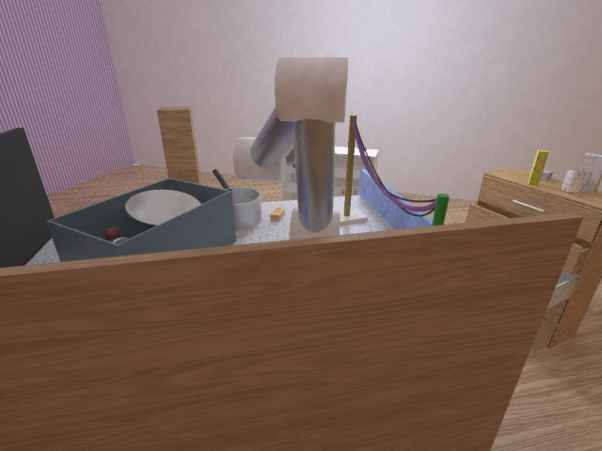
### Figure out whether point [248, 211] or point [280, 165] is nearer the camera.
Point [280, 165]

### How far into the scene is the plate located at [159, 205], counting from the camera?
38.8 inches

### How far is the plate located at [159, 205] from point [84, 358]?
22.9 inches

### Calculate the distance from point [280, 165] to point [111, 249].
15.9 inches

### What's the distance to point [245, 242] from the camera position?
42.4 inches

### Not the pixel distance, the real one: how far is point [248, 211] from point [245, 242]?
4.8 inches

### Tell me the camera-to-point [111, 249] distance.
28.6 inches

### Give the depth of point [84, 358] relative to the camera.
18.5 inches

